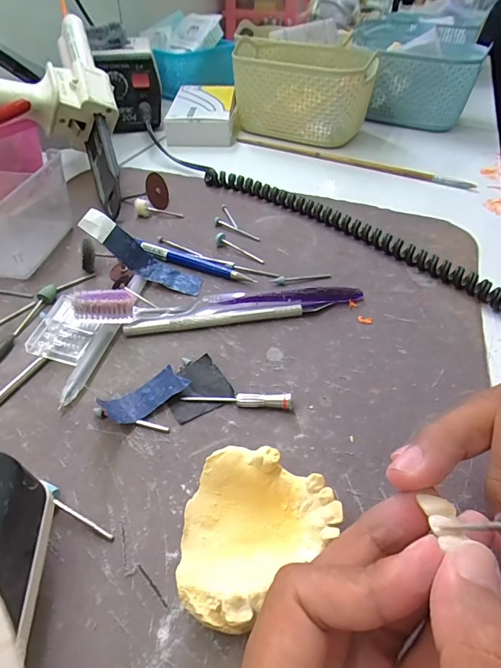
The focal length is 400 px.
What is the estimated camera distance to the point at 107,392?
0.731 feet

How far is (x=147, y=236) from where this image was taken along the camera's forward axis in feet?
1.103

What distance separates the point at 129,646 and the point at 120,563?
0.028 m

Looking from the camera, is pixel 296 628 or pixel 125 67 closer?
pixel 296 628

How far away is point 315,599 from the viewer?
0.105 metres

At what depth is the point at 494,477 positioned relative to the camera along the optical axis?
12.5 cm

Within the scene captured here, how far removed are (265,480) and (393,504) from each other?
6.1cm

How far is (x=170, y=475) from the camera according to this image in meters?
0.189

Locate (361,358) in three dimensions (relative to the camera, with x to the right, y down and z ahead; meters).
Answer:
(0.068, 0.015, 0.244)

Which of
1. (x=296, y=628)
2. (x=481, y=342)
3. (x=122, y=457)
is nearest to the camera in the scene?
(x=296, y=628)

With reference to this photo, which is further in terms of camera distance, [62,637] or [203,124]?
[203,124]

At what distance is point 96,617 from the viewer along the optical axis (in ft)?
0.489

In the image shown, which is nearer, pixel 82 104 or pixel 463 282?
pixel 463 282

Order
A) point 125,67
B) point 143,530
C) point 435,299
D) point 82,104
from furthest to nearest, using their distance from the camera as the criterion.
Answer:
point 125,67, point 82,104, point 435,299, point 143,530

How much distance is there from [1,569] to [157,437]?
0.289 feet

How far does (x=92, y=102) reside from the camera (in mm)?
361

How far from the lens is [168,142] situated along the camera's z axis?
0.485 metres

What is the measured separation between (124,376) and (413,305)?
198 mm

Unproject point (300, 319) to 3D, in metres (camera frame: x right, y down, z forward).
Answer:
(0.033, -0.010, 0.266)

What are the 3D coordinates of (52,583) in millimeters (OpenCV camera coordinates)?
(-78, 98, 158)

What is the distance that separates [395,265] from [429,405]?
0.133 m

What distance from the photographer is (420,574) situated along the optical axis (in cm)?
10.4
